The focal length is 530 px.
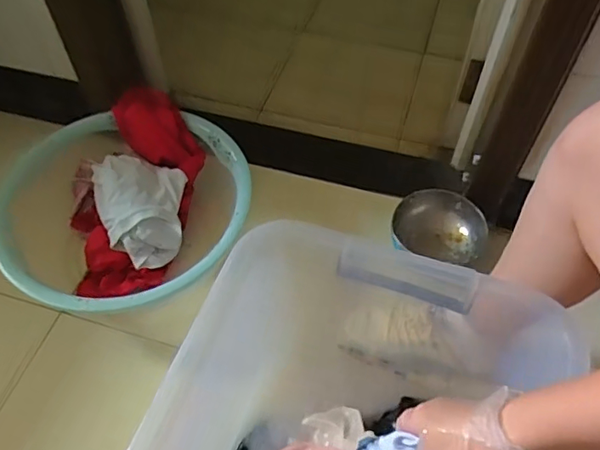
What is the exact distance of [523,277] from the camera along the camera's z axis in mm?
547

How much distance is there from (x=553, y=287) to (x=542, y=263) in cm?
2.6

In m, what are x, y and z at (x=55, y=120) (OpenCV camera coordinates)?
(-0.473, -0.202, 1.019)

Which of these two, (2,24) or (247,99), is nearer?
(2,24)

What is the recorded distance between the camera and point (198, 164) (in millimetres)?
895

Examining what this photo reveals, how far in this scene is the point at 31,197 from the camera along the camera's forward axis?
2.846ft

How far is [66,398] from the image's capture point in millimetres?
849

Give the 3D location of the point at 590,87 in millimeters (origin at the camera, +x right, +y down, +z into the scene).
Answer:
(368, -174, 667)

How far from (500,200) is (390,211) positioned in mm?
188

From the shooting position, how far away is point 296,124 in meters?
1.058

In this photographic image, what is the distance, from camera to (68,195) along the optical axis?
0.898 meters

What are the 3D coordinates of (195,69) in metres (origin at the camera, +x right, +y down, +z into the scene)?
(-0.212, -0.316, 1.066)

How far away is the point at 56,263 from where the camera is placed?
2.947 feet

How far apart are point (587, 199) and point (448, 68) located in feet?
2.698

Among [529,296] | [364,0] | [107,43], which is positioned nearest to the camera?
[529,296]

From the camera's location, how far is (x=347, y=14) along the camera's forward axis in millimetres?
1566

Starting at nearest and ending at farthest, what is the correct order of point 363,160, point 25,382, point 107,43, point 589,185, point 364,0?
point 589,185
point 25,382
point 107,43
point 363,160
point 364,0

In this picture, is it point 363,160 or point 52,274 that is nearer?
point 52,274

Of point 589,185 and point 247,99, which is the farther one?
point 247,99

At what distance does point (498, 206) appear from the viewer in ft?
2.887

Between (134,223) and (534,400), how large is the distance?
1.986ft

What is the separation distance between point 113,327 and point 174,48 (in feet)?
1.830

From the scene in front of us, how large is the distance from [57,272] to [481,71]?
2.601 ft
